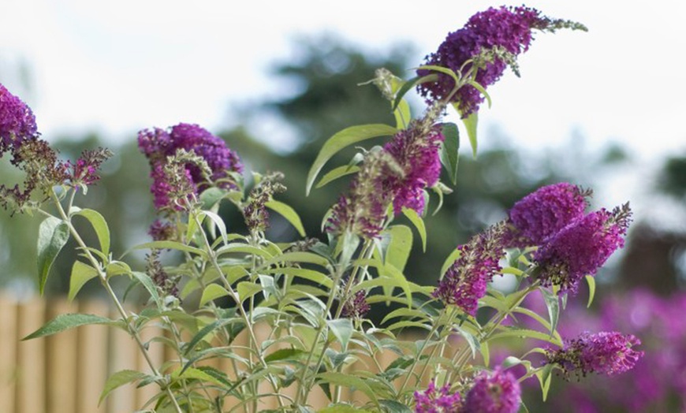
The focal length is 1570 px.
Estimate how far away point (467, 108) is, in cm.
136.6
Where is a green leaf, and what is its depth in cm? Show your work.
Position in the image: (344, 143)
Edge pixels: (305, 184), (386, 124)
Size in pixels = √((386 − 305)² + (184 − 124)²) = 101 px
Real size ≈ 8.8 cm
Depth = focal length × real size / size in pixels = 1570 × 8.8 / 101 = 136.8 cm
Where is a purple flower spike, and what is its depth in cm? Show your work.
Position in the image: (474, 44)
Edge pixels: (428, 99), (534, 9)
Size in pixels = √((534 − 428)² + (99 − 9)²) = 139 px
Real size ≈ 11.9 cm
Depth = focal length × real size / size in pixels = 1570 × 11.9 / 139 = 134.4 cm
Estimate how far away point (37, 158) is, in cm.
128.3
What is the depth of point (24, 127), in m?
1.310
